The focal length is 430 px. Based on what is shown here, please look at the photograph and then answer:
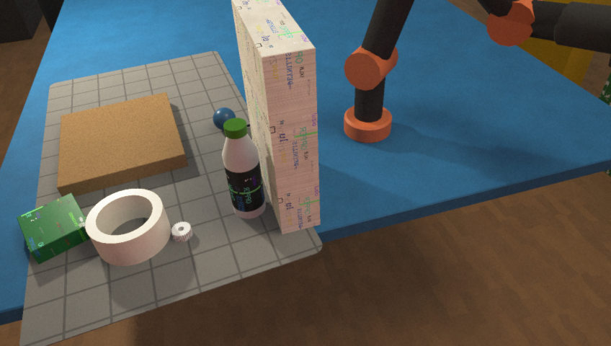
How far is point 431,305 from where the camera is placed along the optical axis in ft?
4.37

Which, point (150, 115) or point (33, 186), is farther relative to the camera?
point (150, 115)

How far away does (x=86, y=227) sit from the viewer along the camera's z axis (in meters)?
0.58

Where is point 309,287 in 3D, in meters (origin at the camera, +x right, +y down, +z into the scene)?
(0.013, 0.369, 1.400)

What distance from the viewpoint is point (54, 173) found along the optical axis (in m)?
0.74

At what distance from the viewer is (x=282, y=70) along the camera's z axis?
456 mm

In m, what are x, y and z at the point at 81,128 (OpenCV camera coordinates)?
(-0.413, -0.082, 0.797)

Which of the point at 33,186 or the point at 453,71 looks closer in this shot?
the point at 33,186

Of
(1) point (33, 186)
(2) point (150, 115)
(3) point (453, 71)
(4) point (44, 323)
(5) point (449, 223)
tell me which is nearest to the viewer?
(4) point (44, 323)

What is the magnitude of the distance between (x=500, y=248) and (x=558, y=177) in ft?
2.81

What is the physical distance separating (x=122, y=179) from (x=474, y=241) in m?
1.22

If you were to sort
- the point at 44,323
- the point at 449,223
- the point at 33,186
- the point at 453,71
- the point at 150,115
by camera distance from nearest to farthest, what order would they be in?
the point at 44,323, the point at 33,186, the point at 150,115, the point at 453,71, the point at 449,223

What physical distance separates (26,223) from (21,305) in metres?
0.12

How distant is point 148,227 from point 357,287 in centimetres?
94.5

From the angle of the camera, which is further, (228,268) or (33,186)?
(33,186)

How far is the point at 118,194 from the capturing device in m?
0.63

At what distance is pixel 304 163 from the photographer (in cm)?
54.8

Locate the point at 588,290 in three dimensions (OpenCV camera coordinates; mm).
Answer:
(882, 365, 1351)

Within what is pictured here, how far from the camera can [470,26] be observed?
1132 millimetres

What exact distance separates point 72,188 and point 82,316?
0.24 meters

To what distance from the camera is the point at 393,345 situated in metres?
1.24

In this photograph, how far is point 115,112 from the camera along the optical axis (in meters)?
0.83

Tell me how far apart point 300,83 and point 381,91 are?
0.964 ft
